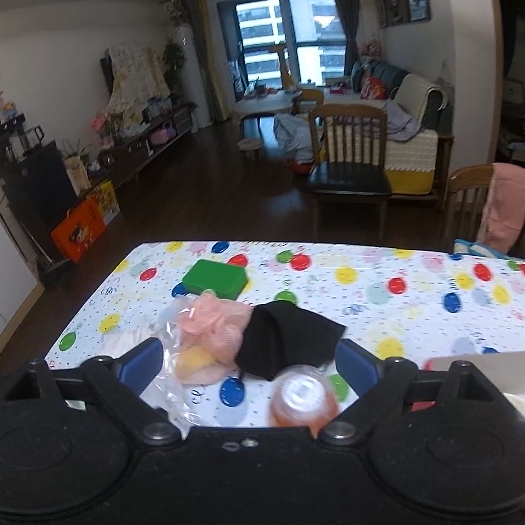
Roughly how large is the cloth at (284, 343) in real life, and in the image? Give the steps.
Physical span ≈ 12.7 cm
Endpoints: (245, 327), (328, 362)
Span in pixels = √((328 - 245)² + (362 - 327)²) = 90 px
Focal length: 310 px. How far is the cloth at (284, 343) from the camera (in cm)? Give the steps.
Distance from the camera = focal length × physical span / span in pixels = 310 × 12.7 / 90 = 43.7 cm
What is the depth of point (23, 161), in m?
1.639
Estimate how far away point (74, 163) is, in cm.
219.0
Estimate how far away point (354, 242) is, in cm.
168.9
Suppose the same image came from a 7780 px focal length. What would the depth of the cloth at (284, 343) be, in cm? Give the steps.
Distance from the camera = focal length × physical span / span in pixels = 7780 × 12.7 / 90 = 1097.8 cm
